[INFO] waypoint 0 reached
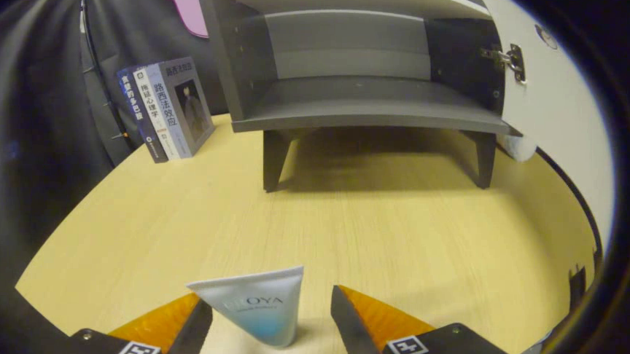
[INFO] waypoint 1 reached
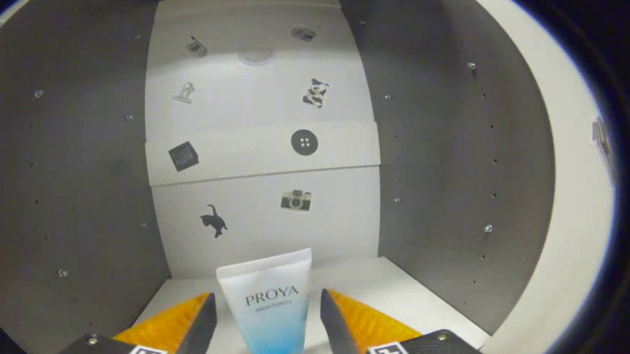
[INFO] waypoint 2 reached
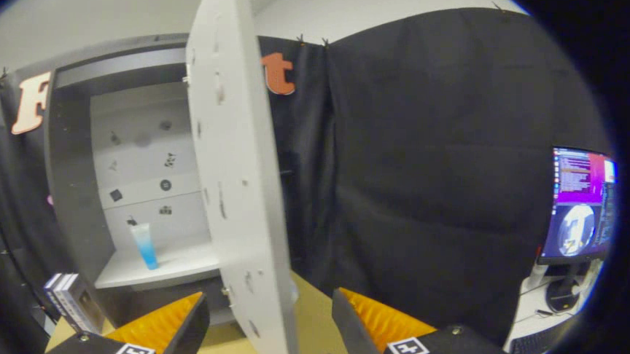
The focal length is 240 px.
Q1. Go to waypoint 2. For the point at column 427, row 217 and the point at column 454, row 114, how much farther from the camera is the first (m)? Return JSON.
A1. {"value_m": 0.120}

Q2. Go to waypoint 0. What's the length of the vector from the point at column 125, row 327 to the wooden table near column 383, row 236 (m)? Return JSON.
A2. {"value_m": 0.249}

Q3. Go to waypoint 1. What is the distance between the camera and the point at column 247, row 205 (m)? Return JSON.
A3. {"value_m": 0.322}

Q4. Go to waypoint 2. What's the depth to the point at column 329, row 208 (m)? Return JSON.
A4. {"value_m": 1.030}

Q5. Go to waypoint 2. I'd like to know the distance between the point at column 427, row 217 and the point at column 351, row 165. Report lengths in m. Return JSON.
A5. {"value_m": 0.390}

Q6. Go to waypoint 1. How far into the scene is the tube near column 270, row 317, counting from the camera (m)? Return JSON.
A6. {"value_m": 0.096}

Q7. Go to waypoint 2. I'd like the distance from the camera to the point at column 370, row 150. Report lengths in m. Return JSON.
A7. {"value_m": 0.899}

